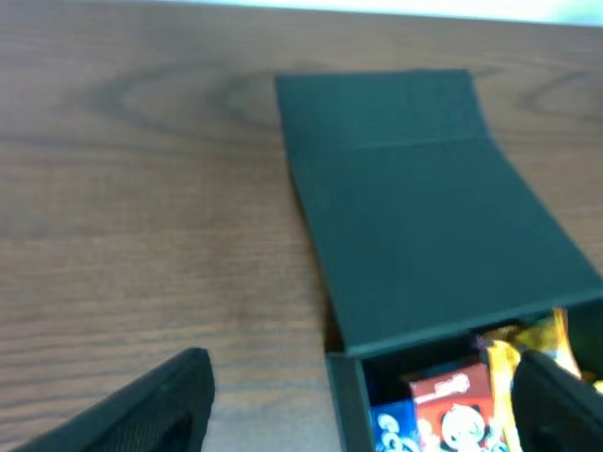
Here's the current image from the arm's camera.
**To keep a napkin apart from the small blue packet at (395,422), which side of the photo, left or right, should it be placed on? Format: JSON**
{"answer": "left"}

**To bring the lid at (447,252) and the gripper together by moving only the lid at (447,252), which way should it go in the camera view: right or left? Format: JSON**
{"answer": "left"}

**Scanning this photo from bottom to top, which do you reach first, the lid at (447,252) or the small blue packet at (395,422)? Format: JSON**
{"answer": "the small blue packet"}

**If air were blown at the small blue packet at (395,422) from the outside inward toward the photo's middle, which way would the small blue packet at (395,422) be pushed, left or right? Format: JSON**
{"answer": "left"}

